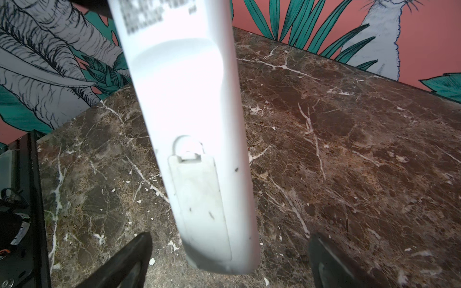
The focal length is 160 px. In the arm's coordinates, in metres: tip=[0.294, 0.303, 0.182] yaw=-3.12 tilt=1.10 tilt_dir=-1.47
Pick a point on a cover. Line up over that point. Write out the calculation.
Cover: pixel (199, 199)
Spot straight below the gripper: (226, 241)
Offset right in the image ≈ -0.006 m
Offset up in the image ≈ 0.011 m
Image right, in the arm's axes = (cos(yaw), sin(yaw)) = (cos(-3.12), sin(-3.12)) = (-1.000, -0.022)
Image up, in the arm's axes = (-sin(yaw), cos(yaw)) = (0.022, -1.000)
Move = offset right · image right + offset up · image up = -0.006 · (-1.000, -0.022) + 0.011 · (0.022, -1.000) = (0.006, -0.011) m
Target = tip + move = (0.294, 0.303) + (0.006, -0.011) = (0.300, 0.292) m
Length of the move = √(0.006² + (-0.011)²) = 0.013 m
Lined up to begin with (within 0.02 m)? 0.013 < 0.02, so yes
